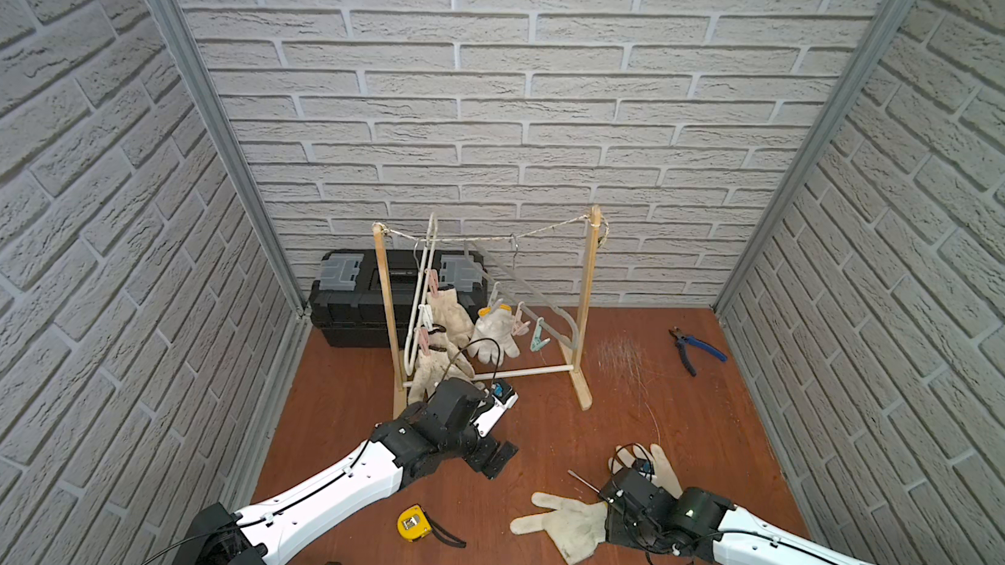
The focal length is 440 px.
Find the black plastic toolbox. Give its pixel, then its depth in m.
(345, 305), 1.005 m
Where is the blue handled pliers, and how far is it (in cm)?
(683, 340), 114.7 cm
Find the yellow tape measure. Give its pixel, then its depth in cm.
(414, 522), 83.3 cm
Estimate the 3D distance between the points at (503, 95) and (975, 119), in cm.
70.2
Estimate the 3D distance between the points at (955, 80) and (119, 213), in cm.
122.9
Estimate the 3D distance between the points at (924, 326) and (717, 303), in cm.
57.2
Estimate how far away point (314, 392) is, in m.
1.039
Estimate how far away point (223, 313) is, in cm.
91.6
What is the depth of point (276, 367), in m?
1.149
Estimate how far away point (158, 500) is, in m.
0.742
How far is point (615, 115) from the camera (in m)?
0.876
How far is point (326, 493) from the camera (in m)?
0.485
